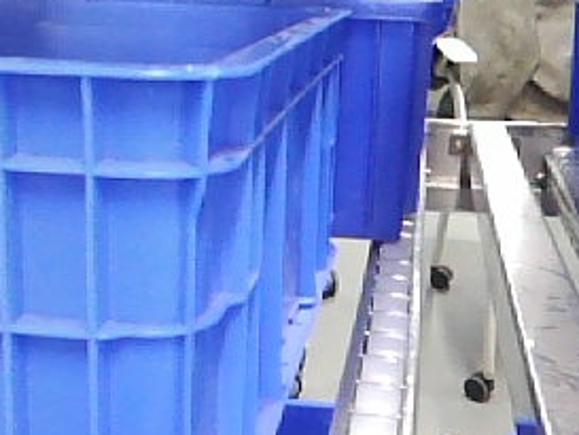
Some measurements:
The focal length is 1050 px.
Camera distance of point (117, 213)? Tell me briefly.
Seen from the camera, point (117, 213) lies at a depth of 28.3 centimeters.

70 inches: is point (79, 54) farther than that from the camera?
No

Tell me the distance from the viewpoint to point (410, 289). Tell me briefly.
Point (410, 289) has a depth from the camera of 63.0 centimeters.

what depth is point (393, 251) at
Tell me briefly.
Along the camera's viewing axis, point (393, 251) is 67.9 centimeters out.

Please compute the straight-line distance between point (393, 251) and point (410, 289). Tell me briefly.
The distance separating point (393, 251) and point (410, 289) is roughly 5.4 centimeters.

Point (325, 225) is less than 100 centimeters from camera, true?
Yes

